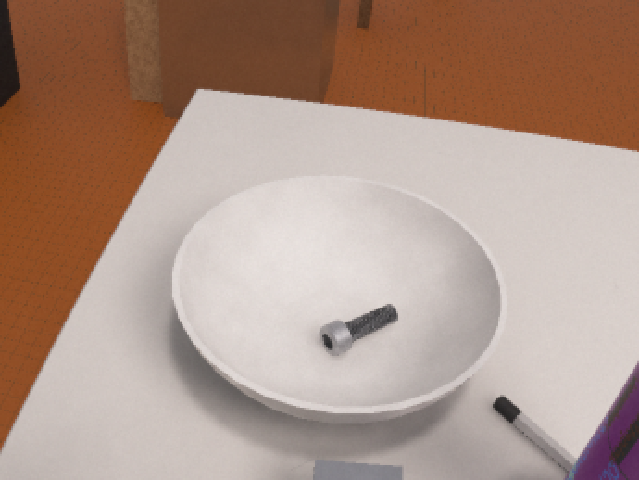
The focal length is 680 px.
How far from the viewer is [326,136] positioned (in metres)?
0.472

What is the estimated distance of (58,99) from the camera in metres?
2.128

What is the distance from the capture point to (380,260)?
357 mm

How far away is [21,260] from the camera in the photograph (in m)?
1.541

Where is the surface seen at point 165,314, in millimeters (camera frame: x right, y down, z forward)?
(-77, 37, 335)

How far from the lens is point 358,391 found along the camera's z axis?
30.2cm

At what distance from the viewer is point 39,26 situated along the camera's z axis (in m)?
2.576

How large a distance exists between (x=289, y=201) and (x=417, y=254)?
2.83 inches

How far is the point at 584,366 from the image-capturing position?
1.070 ft

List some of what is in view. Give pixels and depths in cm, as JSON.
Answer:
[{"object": "bowl", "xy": [328, 271], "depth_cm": 35.8}, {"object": "pencil", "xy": [563, 458], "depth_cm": 27.6}, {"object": "bolt", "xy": [350, 332], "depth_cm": 31.5}]

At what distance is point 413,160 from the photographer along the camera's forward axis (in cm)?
45.7

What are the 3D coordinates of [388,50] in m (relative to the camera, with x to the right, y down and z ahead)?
(0.267, -0.732, 2.569)
